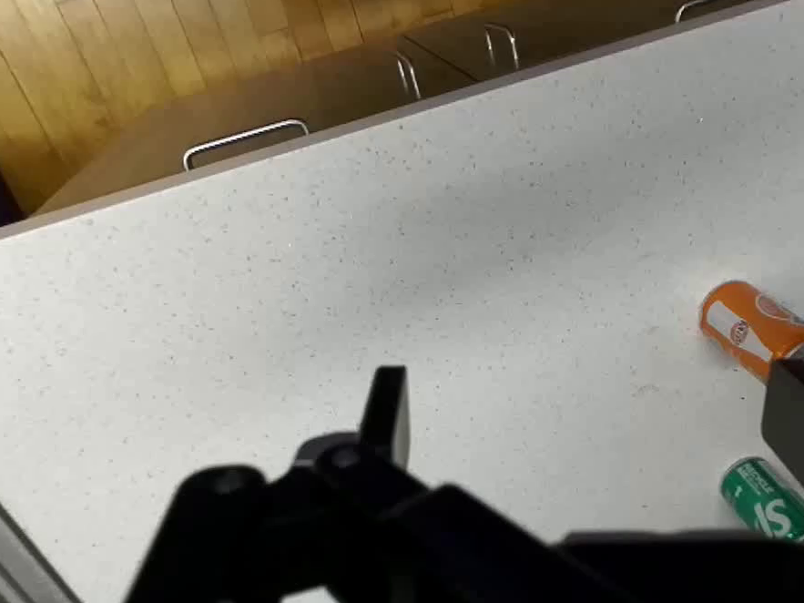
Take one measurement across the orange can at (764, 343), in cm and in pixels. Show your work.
Actual span ~ 5.5 cm
Edge pixels: (747, 369), (788, 309)
Span in pixels = sqrt((788 - 747)**2 + (369 - 309)**2) = 73 px
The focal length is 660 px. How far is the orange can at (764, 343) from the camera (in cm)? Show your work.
Depth = focal length * actual span / span in pixels = 660 * 5.5 / 73 = 49.7 cm
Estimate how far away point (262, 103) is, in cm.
94.6
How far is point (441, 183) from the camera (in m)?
0.47
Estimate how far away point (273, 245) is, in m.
0.46
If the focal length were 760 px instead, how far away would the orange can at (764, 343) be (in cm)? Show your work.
Depth = focal length * actual span / span in pixels = 760 * 5.5 / 73 = 57.3 cm
